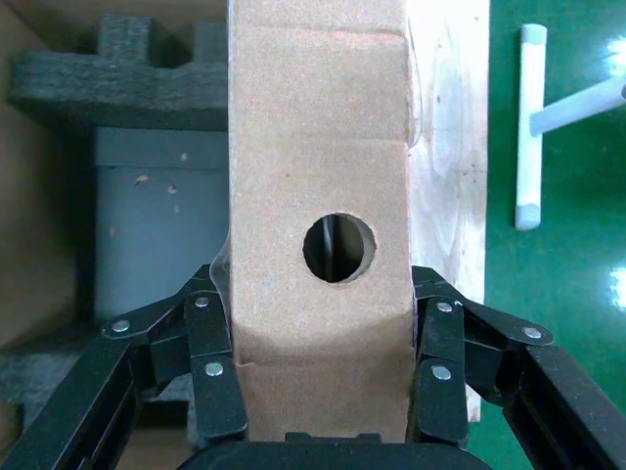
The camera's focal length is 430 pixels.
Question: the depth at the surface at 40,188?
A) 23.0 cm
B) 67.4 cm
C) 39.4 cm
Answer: C

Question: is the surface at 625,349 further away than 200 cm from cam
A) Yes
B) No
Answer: B

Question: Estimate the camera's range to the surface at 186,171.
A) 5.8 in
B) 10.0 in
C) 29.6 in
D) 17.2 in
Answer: D

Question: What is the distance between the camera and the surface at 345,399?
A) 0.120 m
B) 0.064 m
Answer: A

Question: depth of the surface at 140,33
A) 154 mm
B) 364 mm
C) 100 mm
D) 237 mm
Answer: B

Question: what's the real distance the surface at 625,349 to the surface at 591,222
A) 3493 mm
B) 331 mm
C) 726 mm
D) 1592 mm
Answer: B

